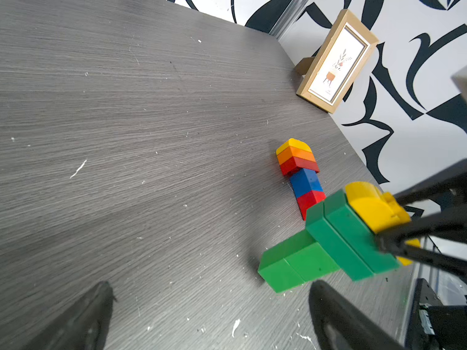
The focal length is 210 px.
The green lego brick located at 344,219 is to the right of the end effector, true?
yes
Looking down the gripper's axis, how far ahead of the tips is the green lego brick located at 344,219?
About 0.070 metres.
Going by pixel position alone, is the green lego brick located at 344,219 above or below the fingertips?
Above.
